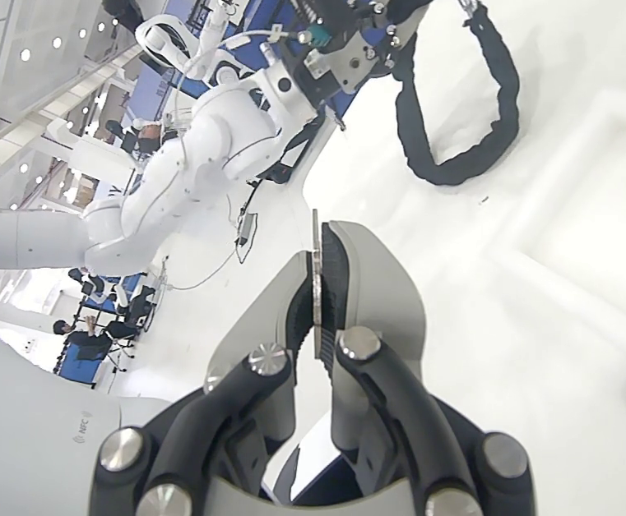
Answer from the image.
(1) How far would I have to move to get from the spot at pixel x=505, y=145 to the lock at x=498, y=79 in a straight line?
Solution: The distance is about 6.7 centimeters.
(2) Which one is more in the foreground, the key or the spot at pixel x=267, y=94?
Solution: The key is closest.
